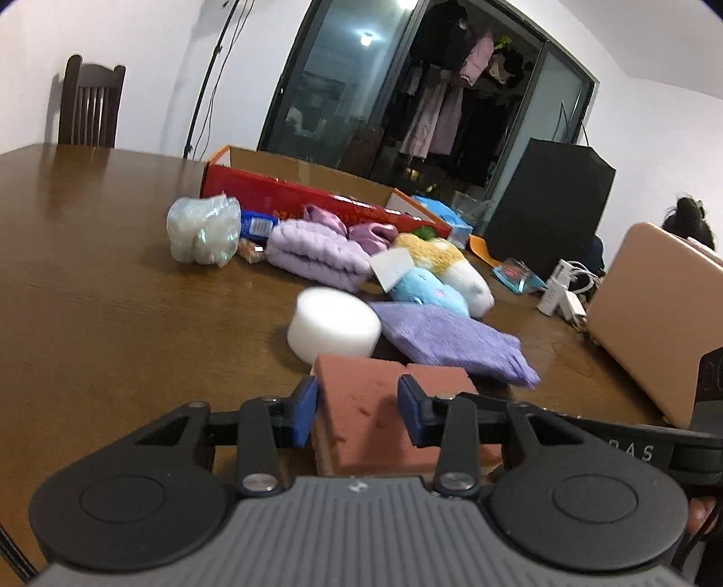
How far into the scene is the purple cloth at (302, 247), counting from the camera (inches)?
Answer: Around 12 in.
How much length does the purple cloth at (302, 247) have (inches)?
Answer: Around 4 in long.
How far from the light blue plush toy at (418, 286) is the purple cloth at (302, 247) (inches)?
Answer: About 4 in.
